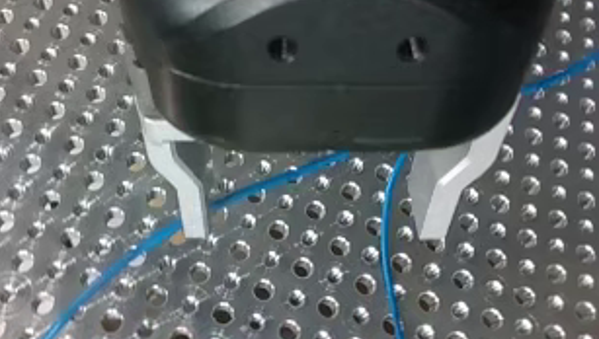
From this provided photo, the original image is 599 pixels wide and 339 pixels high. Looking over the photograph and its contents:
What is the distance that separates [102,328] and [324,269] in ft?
0.32

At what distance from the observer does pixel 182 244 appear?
25.4 cm

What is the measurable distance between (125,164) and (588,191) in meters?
0.22

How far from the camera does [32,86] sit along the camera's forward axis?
10.80 inches

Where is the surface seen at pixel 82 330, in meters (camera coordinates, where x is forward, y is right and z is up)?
(0.231, -0.086, -0.064)

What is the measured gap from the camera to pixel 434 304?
263 millimetres

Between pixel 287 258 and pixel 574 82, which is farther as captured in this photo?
pixel 574 82

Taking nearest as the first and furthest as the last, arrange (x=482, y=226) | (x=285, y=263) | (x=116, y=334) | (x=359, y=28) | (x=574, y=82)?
(x=359, y=28) < (x=116, y=334) < (x=285, y=263) < (x=482, y=226) < (x=574, y=82)

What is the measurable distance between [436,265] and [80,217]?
158 mm

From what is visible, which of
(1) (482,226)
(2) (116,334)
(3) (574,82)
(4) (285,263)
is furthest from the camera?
(3) (574,82)

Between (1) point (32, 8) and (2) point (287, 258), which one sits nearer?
(2) point (287, 258)

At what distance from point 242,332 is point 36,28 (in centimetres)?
17.9

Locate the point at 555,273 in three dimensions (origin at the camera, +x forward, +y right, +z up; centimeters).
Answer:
(28.1, 11.8, -4.9)

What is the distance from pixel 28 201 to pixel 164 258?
0.06m

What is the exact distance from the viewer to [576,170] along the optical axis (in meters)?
0.30

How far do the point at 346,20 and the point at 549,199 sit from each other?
250 millimetres

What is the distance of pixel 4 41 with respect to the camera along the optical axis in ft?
0.93

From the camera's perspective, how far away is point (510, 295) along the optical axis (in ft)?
0.88

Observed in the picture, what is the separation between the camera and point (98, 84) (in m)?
0.28

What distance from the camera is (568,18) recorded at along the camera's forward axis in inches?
13.85

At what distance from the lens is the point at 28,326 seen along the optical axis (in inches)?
8.97

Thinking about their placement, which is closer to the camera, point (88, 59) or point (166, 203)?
point (166, 203)

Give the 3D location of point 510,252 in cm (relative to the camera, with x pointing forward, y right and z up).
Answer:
(27.8, 9.7, -3.8)
